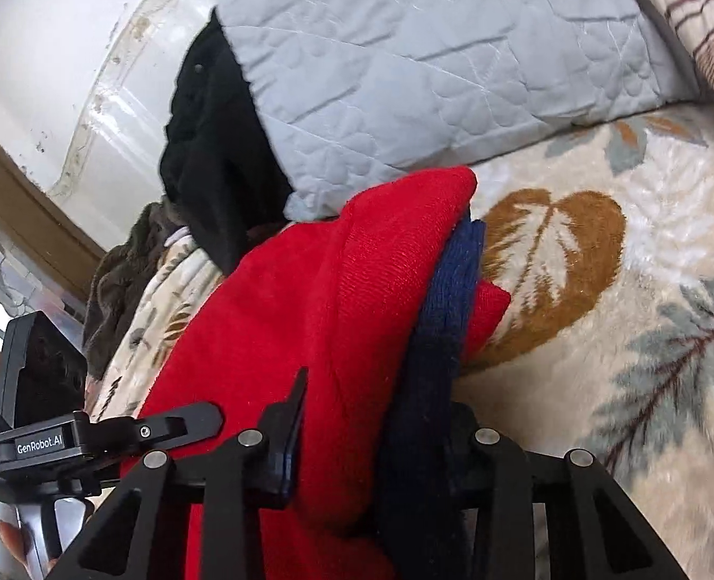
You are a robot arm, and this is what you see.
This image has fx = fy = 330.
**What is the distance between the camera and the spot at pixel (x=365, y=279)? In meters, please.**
0.10m

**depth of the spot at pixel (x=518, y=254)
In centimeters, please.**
19cm

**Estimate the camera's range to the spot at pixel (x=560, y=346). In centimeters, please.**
14cm

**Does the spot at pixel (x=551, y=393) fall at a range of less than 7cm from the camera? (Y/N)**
N

